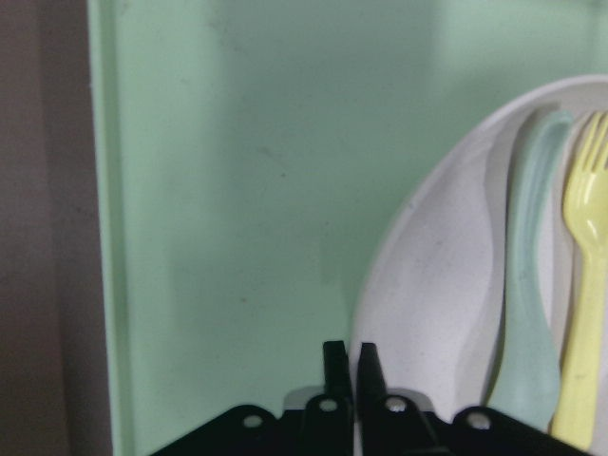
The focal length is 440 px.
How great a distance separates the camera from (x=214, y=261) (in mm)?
190

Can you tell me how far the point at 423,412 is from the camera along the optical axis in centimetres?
10.5

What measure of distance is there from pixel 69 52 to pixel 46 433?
0.493ft

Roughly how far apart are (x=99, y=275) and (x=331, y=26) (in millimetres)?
139

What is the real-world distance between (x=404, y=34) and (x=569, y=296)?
0.137m

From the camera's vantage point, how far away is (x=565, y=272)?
191 millimetres

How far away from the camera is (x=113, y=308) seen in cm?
18.0

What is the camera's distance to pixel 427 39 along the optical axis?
202 millimetres

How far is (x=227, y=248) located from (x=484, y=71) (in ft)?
0.486

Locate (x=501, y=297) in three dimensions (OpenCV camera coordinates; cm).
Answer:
(7.8, 2.9, 18.4)

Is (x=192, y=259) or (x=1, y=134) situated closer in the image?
(x=1, y=134)

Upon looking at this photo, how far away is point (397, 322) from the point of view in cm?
16.9

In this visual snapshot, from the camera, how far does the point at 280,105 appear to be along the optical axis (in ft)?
0.612

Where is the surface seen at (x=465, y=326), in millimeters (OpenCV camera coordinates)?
(64, 41, 183)

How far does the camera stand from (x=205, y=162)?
181 mm

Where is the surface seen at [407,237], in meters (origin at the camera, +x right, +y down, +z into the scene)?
(0.035, 0.004, 0.165)

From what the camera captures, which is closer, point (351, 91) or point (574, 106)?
point (574, 106)

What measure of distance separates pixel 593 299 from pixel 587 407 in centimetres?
4.8

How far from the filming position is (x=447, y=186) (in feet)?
0.547

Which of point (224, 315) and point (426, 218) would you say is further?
point (224, 315)
